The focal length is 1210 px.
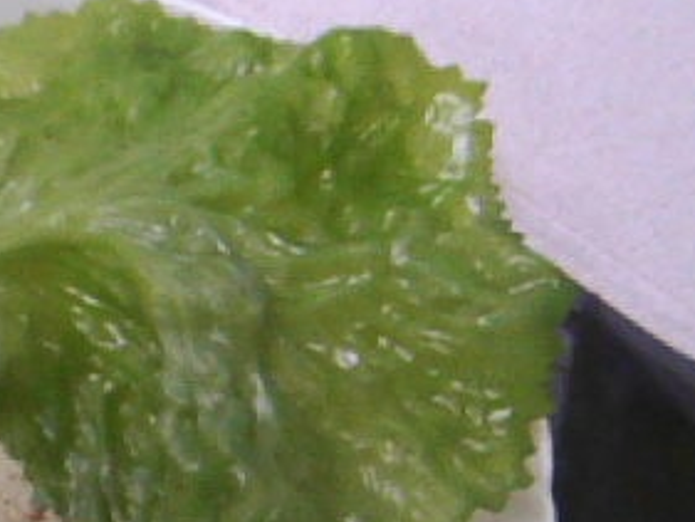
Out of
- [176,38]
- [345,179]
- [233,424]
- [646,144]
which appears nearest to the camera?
[233,424]

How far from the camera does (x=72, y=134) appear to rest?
8.27 inches

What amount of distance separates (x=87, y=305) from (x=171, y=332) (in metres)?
0.018

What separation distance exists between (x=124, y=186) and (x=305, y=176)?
0.109 ft

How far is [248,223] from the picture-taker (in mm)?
207

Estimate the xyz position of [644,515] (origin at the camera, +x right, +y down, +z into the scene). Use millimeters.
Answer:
(23, 19, 104)

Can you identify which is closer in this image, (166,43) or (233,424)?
(233,424)

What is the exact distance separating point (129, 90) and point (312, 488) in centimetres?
7.7

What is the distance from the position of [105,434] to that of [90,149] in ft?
0.159

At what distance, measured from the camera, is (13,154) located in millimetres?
202

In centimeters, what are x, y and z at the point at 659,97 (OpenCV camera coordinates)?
(6.8, -3.6, 27.9)

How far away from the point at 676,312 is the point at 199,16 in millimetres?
113

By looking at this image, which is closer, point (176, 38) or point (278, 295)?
point (278, 295)

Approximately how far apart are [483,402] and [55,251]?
73 millimetres

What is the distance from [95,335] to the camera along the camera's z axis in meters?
0.197

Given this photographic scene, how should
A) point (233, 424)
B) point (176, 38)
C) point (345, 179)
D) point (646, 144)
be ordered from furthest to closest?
point (646, 144)
point (176, 38)
point (345, 179)
point (233, 424)

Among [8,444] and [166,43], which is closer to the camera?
[8,444]

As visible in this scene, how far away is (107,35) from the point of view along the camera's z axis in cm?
23.3

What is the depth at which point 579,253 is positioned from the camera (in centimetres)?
25.9

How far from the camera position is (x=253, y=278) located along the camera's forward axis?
0.196m

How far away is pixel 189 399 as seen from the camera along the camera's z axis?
18.8 centimetres

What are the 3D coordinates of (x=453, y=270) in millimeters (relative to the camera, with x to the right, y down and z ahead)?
(17, 1, 208)

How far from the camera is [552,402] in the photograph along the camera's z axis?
208 mm
